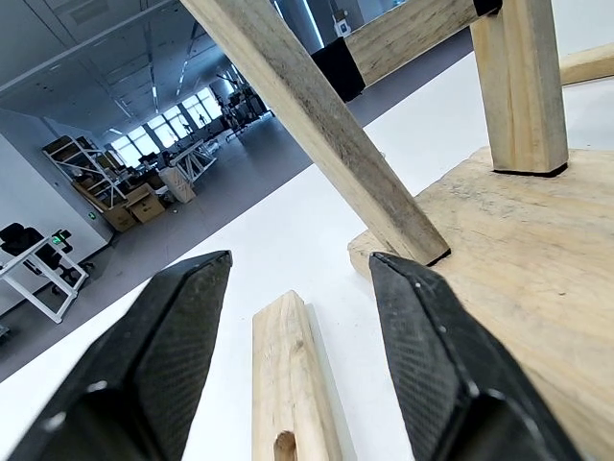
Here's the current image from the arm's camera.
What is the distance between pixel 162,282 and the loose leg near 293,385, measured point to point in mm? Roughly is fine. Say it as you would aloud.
one hundred five millimetres
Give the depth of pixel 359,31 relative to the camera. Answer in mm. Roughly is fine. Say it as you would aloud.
one hundred thirty-three millimetres
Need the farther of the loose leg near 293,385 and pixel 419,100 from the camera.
pixel 419,100
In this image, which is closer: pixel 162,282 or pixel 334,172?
pixel 162,282
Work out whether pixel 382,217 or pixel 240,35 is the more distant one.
pixel 382,217
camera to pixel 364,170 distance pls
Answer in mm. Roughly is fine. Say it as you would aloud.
one hundred thirty-six millimetres
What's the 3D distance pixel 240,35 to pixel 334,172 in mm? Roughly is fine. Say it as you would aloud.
sixty-six millimetres
